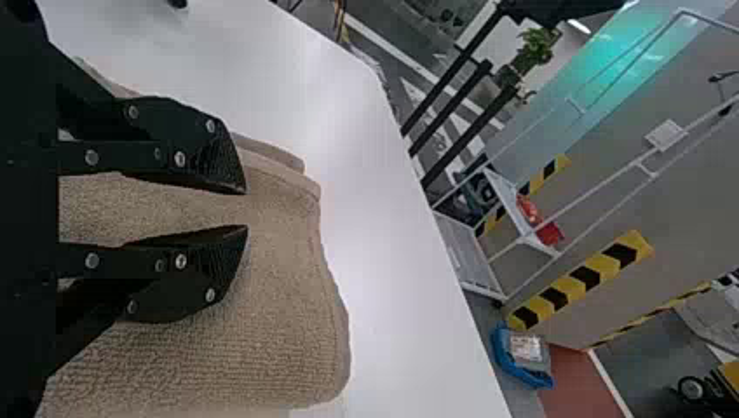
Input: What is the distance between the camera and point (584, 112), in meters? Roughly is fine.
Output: ~2.11m
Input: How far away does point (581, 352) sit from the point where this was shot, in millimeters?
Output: ~2436mm
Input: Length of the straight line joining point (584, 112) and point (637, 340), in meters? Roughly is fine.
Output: ~2.31m
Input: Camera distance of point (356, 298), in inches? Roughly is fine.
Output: ~12in
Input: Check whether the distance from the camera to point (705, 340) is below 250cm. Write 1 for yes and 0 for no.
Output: 0
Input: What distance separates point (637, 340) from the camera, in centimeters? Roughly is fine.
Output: ~324cm
